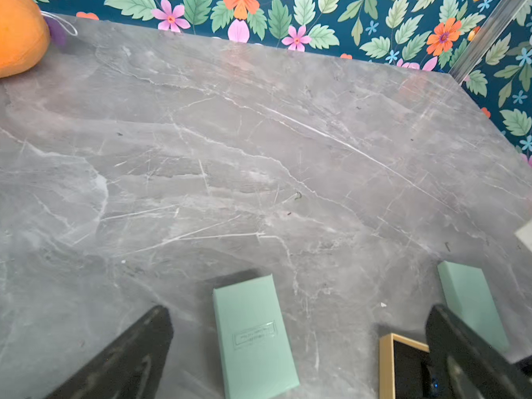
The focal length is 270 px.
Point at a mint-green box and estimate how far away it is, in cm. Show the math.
Position in the image: (259, 370)
Edge pixels: (220, 350), (286, 333)
Size in pixels = √((286 - 220)² + (350 - 333)²) = 68 px
True size ≈ 5.0 cm
Distance = focal length · true size / size in pixels = 270 · 5.0 / 68 = 19.9 cm
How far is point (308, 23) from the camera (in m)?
0.53
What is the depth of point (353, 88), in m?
0.52
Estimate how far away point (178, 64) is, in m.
0.41
